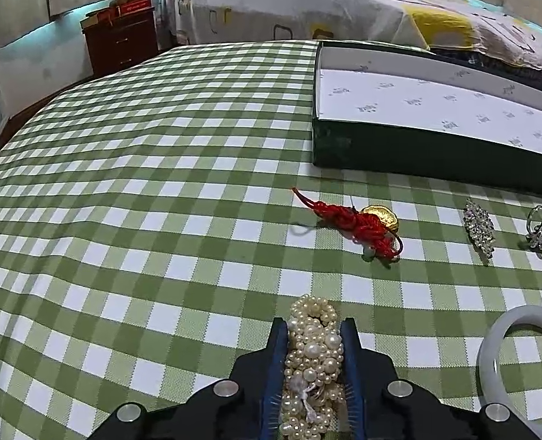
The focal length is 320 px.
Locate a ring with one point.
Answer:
(540, 232)

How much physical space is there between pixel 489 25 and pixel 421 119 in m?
0.881

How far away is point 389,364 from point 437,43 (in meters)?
0.657

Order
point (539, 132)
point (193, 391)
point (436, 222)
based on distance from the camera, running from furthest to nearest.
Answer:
1. point (539, 132)
2. point (436, 222)
3. point (193, 391)

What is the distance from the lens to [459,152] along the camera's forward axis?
17.3 centimetres

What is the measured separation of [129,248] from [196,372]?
3.22 inches

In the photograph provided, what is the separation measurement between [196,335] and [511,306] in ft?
0.500

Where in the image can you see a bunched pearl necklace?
(315,377)

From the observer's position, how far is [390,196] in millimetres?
182

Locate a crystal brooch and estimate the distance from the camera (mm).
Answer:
(480, 227), 153 mm

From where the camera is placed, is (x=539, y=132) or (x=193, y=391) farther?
(x=539, y=132)

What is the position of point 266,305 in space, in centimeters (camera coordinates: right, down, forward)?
(-0.2, 3.7, 13.6)

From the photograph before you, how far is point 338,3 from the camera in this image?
574 millimetres

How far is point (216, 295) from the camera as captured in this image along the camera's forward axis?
0.141 metres

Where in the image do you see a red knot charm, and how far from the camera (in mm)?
(356, 222), 158 mm

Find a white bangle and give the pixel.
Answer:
(535, 377)

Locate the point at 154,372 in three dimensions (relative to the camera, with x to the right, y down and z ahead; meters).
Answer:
(-0.051, 0.061, 0.116)

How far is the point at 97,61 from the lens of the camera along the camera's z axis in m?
1.599

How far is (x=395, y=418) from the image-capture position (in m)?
0.062

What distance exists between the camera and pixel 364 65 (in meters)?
0.329

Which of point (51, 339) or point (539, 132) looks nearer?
point (51, 339)

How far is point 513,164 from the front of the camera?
167mm
